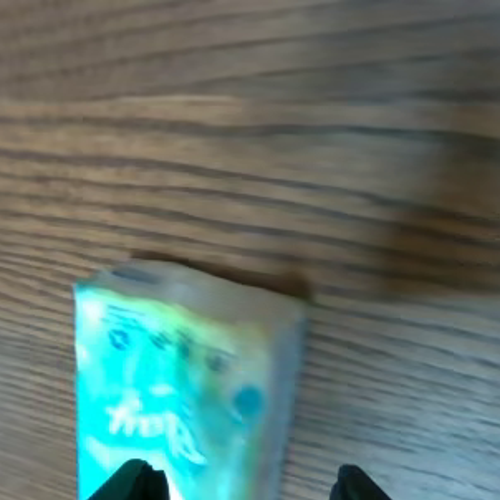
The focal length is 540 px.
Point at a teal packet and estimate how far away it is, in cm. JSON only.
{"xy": [187, 336], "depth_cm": 11.6}
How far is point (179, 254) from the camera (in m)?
0.139
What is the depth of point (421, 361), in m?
0.124
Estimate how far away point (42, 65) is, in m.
0.136
